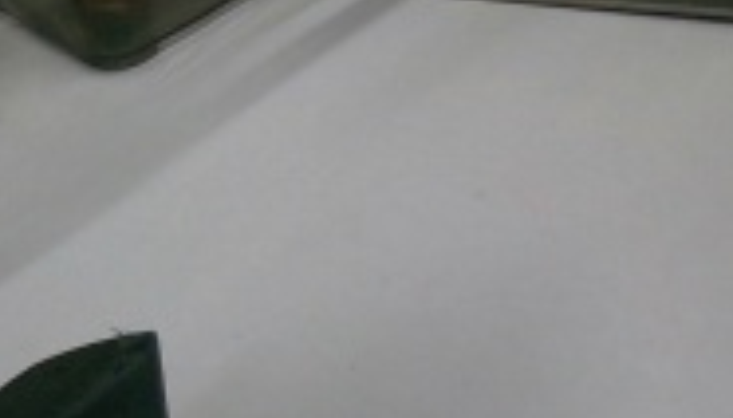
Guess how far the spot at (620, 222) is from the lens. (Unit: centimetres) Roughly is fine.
18 cm
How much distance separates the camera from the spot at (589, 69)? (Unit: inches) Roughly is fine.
9 in
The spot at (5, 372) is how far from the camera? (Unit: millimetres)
163 mm
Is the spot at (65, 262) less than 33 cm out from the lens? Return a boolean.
True
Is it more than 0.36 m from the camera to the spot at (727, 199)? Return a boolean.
False
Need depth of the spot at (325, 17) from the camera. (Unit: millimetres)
238 mm
